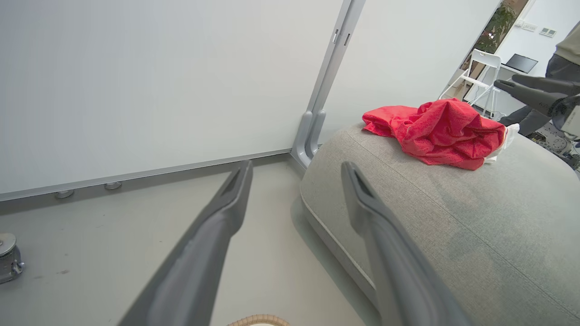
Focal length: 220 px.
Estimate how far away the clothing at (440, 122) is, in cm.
39.5
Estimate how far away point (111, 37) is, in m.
0.37
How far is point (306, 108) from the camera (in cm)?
76.2
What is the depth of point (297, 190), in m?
0.77
